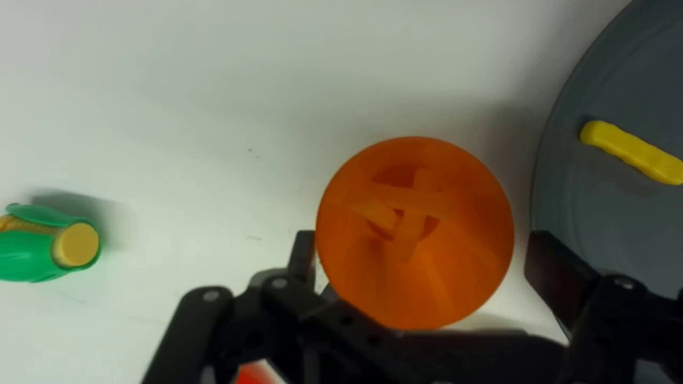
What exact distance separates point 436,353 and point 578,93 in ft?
0.58

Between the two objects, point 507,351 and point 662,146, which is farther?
point 662,146

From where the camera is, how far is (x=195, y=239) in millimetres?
249

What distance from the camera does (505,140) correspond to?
220 millimetres

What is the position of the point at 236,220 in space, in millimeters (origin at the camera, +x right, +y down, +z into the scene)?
(-67, 17, 244)

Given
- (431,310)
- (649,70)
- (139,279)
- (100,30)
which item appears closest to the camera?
(431,310)

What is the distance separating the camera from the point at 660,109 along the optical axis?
0.674 ft

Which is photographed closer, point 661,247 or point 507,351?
point 507,351

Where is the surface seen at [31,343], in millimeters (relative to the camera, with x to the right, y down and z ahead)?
(-219, 106, 275)

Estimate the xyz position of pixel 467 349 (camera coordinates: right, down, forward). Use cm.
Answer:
(2.9, 3.6, 9.0)

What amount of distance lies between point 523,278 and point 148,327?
0.796ft

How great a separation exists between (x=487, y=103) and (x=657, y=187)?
10.2 centimetres

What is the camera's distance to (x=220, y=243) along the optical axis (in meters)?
0.25

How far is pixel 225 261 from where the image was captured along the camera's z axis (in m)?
0.25

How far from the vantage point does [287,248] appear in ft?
0.80

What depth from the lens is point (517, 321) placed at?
237mm

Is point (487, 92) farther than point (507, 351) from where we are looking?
Yes

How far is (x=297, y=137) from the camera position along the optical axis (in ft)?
0.76

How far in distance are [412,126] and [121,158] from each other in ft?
0.59

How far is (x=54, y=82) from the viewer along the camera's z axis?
0.24 metres

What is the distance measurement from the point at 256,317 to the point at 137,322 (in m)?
0.20

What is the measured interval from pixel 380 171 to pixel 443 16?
0.325 ft

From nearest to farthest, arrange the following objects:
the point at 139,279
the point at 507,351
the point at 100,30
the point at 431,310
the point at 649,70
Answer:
1. the point at 507,351
2. the point at 431,310
3. the point at 649,70
4. the point at 100,30
5. the point at 139,279
